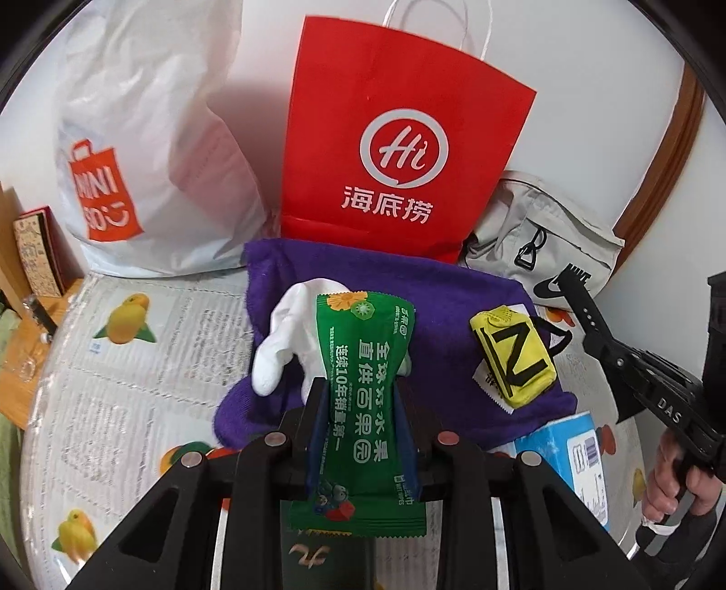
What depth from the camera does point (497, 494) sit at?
0.062 m

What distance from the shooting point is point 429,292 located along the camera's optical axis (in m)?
0.335

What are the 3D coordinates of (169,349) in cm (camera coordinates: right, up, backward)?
(-17.8, -3.2, -21.8)

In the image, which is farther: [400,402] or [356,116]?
[356,116]

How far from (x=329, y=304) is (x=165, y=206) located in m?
0.163

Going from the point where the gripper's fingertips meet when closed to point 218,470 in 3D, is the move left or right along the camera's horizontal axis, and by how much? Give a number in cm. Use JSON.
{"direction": "left", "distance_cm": 4.1}

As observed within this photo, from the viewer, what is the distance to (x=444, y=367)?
27.5cm

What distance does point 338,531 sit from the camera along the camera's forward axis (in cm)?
8.6

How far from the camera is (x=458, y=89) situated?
17.6cm

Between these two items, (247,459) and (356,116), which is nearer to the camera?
(247,459)

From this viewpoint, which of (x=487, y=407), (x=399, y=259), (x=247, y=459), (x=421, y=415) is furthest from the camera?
(x=399, y=259)

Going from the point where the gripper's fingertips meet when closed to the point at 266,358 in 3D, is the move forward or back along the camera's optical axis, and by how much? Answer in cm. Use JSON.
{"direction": "forward", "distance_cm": 5.0}

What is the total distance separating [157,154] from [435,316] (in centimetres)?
31.7

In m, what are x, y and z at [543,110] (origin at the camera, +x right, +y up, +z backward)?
(0.284, 0.314, -0.267)

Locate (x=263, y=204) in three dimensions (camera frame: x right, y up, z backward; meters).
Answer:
(-0.108, 0.126, -0.288)

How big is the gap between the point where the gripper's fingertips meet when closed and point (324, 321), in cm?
3.6

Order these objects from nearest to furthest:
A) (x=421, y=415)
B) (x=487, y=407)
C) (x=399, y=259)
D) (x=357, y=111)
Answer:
1. (x=421, y=415)
2. (x=357, y=111)
3. (x=487, y=407)
4. (x=399, y=259)

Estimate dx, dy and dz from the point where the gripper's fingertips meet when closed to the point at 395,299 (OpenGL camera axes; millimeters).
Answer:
(20, 43, -13)

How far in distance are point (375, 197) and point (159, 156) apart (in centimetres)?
20.9

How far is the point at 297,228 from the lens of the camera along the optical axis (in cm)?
30.3

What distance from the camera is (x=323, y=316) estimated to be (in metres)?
0.139

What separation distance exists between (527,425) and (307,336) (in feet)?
0.727

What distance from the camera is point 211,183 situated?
0.646 ft

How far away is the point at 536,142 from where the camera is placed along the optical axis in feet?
1.030

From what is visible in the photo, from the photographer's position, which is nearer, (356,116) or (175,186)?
(175,186)

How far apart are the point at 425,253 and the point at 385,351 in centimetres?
23.2

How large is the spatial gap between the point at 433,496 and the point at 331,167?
0.270 metres
